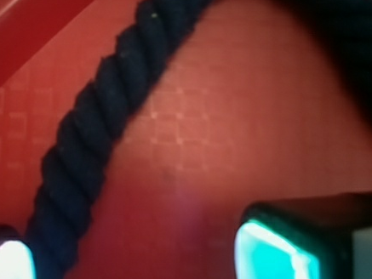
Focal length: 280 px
The distance between the lens and the red tray near (238,150) is 9.8 cm.
Out of point (86,220) and point (307,185), the one further from the camera is point (307,185).
Point (162,115) sits 9.3 cm from the camera.
The camera sees point (103,133) at a depth of 8.0 cm.
Point (223,200) is at a depth of 9.5 cm.
